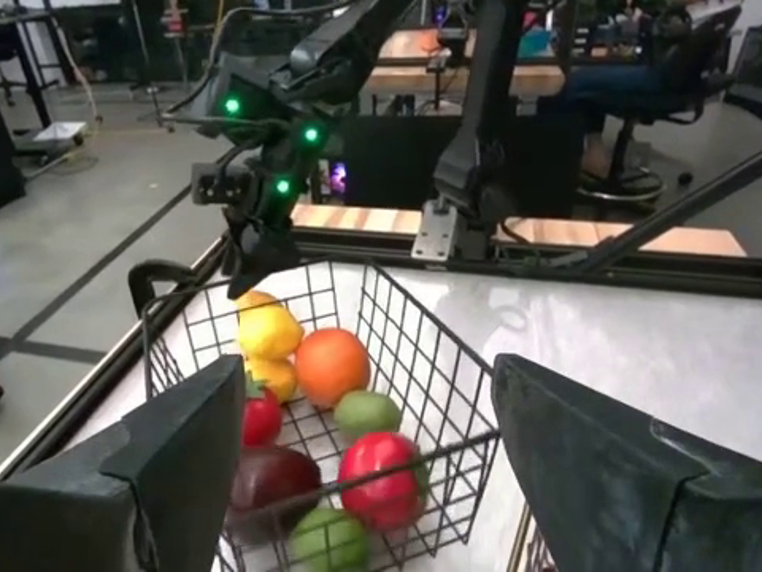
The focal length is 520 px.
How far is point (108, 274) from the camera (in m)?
2.52
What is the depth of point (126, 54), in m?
5.17
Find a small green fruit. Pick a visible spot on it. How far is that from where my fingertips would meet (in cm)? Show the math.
Where the fingertips would meet: at (368, 380), depth ≈ 11.0 cm
Small green fruit: at (327, 537), depth ≈ 32.5 cm
Forward = object depth - fingertip depth = 32.5 - 11.0 = 21.5 cm
Right of the fingertips ≈ -0.6 cm
Down from the fingertips ≈ 13.8 cm
Distance = √(forward² + right² + down²) = √(21.5² + (-0.6)² + 13.8²) = 25.6 cm
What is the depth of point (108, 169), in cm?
381.4
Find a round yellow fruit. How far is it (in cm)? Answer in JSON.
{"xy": [272, 374], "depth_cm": 47.9}
